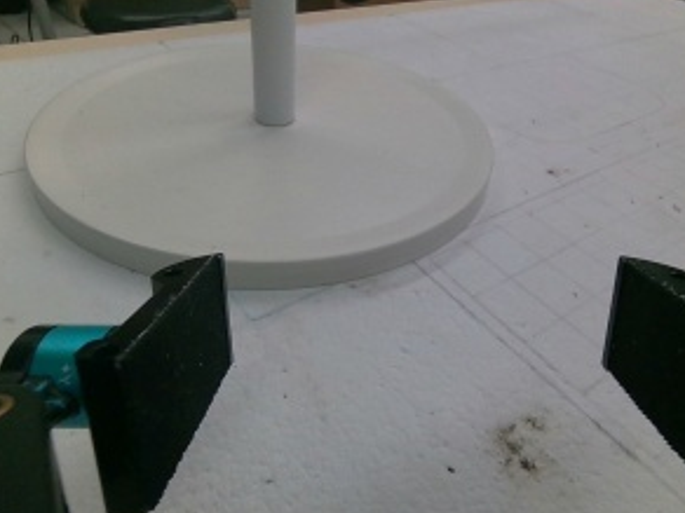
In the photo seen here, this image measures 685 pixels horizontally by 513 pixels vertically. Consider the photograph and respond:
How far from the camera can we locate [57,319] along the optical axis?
156 millimetres

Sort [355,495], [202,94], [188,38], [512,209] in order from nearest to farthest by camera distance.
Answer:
[355,495]
[512,209]
[202,94]
[188,38]

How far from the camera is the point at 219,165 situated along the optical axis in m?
0.209

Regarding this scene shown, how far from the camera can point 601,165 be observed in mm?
257

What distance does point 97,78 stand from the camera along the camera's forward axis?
26.4cm

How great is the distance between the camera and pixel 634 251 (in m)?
0.202

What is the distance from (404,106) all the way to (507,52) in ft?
0.553

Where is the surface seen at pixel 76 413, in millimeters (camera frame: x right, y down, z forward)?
(-38, 22, 73)

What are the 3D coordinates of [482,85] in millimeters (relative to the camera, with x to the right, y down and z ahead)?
(92, -112, 328)

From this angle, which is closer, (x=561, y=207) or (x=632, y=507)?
(x=632, y=507)

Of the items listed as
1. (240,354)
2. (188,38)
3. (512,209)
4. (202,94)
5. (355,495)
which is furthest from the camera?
(188,38)

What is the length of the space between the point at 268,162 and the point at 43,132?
97 mm

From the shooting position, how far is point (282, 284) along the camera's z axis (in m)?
0.171

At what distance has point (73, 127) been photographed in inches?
8.88

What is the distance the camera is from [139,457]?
0.069 m

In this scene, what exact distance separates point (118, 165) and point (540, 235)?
6.77 inches

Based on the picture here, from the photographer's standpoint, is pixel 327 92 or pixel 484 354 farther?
pixel 327 92

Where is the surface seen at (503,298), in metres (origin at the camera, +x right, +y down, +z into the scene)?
(0.057, 0.015, 0.176)

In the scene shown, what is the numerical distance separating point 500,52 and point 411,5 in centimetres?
12.7

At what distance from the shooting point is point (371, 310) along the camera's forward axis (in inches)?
6.60

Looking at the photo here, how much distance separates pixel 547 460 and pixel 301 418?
6.6 cm

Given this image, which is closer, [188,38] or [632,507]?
[632,507]

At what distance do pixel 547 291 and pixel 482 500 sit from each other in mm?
85
